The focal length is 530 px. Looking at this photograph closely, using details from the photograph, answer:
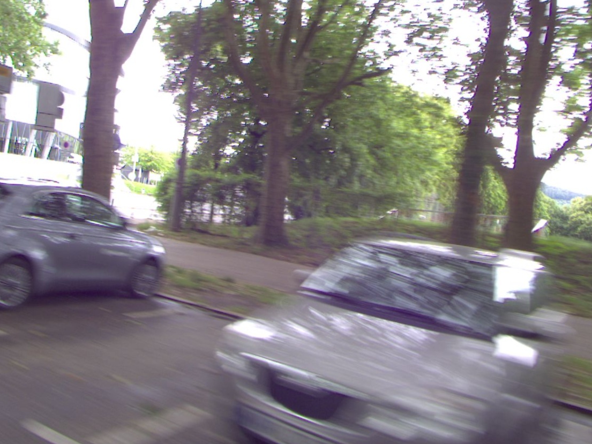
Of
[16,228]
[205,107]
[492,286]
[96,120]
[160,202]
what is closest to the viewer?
[492,286]

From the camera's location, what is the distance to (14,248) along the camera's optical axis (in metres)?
5.81

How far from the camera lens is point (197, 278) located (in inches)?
384

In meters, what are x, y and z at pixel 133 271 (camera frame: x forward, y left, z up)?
(7.65, 2.40, -0.70)

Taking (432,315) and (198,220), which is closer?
(432,315)

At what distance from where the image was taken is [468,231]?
6.83 metres

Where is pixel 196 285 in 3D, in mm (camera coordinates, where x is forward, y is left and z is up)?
(9409, 1795, -1100)

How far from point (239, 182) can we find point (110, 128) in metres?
8.35

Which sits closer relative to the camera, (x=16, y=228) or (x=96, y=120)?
(x=16, y=228)

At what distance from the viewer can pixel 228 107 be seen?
76.2 ft

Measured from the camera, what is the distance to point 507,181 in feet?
44.4

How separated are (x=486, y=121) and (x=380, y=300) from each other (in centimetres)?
305

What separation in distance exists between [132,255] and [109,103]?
3803mm

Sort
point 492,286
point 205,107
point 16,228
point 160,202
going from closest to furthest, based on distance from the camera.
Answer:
point 492,286 → point 16,228 → point 160,202 → point 205,107

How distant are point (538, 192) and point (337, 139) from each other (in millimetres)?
11554

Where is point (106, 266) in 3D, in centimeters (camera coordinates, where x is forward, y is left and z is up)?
(721, 264, -59)

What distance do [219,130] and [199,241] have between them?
712 cm

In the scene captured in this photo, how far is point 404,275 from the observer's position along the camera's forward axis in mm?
4782

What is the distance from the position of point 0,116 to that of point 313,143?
1535 cm

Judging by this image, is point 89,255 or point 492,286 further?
point 89,255

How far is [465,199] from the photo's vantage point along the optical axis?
6811 mm

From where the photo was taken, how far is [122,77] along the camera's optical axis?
33.8 ft

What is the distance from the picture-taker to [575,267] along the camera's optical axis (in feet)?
53.4
